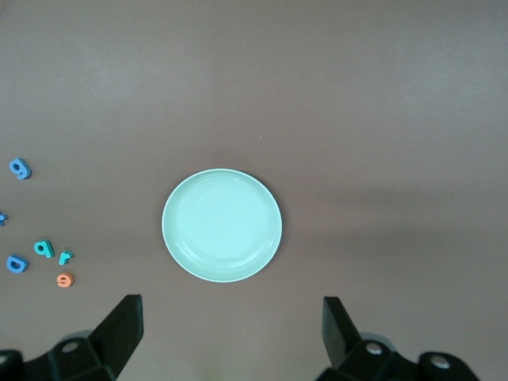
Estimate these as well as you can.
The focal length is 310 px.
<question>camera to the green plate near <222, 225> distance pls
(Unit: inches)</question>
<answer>Roughly 20.9 in from the viewpoint.</answer>
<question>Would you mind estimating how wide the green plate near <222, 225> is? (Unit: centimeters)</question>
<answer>It's about 20.0 cm across.</answer>
